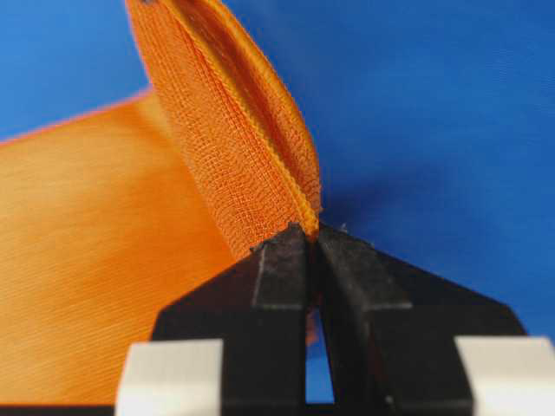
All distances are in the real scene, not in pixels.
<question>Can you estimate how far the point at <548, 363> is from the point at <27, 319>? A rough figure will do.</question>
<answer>Approximately 209 mm</answer>
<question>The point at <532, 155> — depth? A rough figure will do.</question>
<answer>Approximately 260 mm</answer>
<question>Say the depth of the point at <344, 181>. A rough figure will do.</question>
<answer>Approximately 263 mm</answer>
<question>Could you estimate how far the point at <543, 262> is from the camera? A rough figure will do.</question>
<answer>Approximately 245 mm</answer>
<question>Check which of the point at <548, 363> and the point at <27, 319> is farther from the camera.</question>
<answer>The point at <27, 319></answer>
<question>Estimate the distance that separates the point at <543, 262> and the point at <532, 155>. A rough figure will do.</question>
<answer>Approximately 51 mm</answer>
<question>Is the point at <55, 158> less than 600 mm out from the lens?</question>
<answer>Yes</answer>
